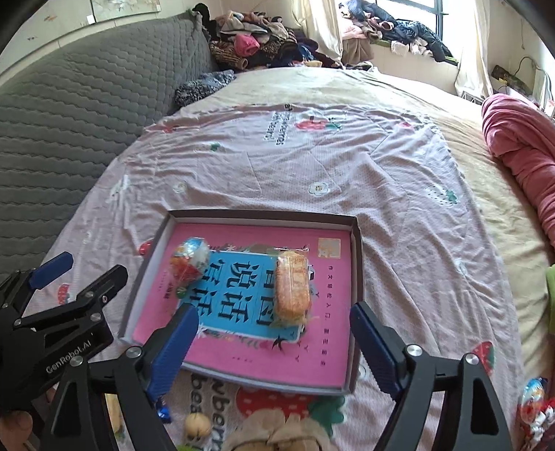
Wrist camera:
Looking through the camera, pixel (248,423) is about 0.141 m away.
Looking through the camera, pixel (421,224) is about 0.307 m away.
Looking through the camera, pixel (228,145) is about 0.505 m away.
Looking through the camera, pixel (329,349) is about 0.222 m away.
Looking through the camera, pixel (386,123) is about 0.530 m away.
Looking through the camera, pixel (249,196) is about 0.388 m away.
